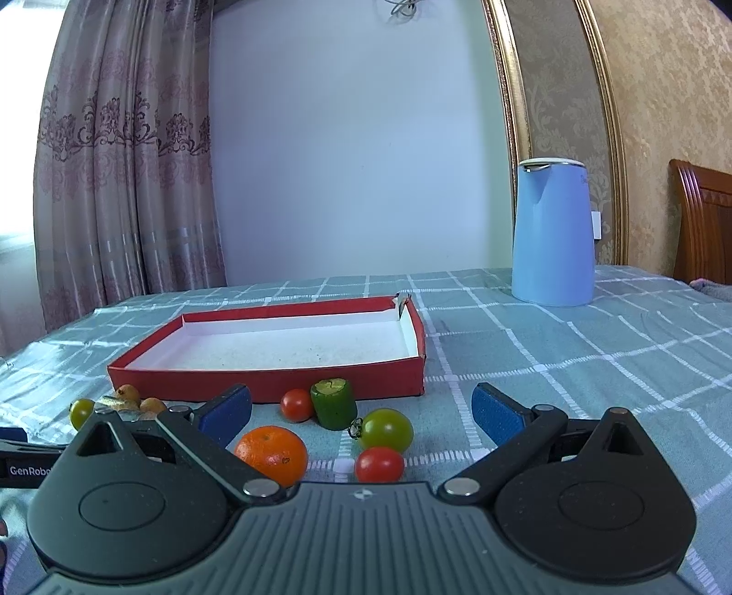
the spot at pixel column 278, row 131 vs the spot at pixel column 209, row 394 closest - the spot at pixel column 209, row 394
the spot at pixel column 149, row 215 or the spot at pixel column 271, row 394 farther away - the spot at pixel column 149, row 215
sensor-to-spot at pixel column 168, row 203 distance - 47.1 inches
